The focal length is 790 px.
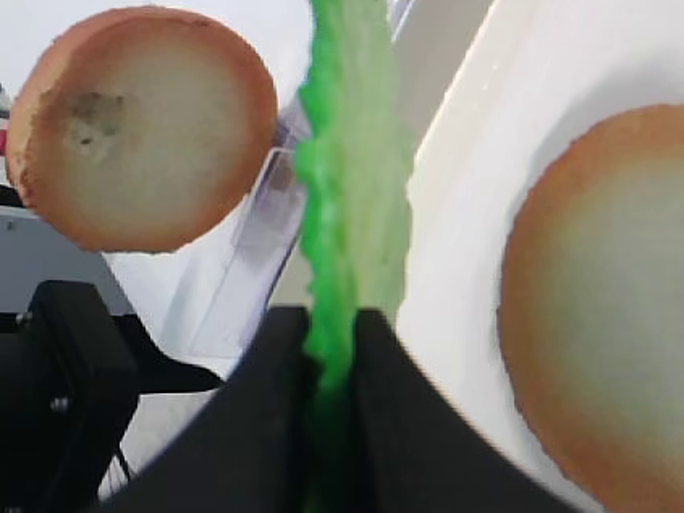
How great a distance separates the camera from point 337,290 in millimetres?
107

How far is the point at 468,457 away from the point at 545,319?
0.126 m

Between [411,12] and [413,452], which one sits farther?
[411,12]

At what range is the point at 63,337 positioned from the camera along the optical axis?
424 millimetres

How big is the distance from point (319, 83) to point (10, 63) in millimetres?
523

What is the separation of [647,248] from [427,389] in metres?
0.107

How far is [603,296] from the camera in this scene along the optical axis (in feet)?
0.618

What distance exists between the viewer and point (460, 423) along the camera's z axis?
86 mm

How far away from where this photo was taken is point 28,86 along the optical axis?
9.92 inches

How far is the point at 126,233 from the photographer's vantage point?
0.291 meters

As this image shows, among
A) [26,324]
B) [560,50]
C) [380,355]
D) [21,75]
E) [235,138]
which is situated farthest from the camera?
[21,75]

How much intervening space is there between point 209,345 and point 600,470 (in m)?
0.192

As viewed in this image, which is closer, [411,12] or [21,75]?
[411,12]

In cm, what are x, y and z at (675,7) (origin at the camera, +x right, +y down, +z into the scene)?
(8.4, -6.3, 19.9)

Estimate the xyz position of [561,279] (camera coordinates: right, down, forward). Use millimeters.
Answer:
(54, 5, 197)

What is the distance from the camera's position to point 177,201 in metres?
0.297

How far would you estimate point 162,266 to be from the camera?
0.383 meters

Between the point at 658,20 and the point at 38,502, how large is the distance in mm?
382

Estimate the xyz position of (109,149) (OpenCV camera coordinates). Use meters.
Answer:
(-0.080, -0.037, 0.270)

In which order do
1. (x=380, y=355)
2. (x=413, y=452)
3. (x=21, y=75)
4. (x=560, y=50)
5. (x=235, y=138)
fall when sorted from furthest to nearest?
(x=21, y=75) → (x=235, y=138) → (x=560, y=50) → (x=380, y=355) → (x=413, y=452)

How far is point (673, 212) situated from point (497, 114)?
0.073 m

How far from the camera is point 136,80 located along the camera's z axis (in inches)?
10.34

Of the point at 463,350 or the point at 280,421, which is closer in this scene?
the point at 280,421
